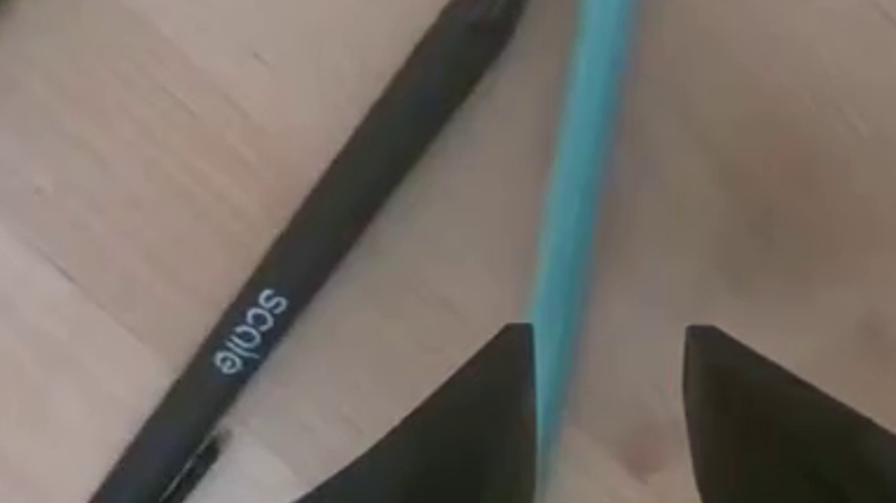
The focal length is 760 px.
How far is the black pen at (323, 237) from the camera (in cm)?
11.3
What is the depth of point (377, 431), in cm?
13.4
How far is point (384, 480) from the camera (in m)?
0.063
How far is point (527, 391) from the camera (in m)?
0.087
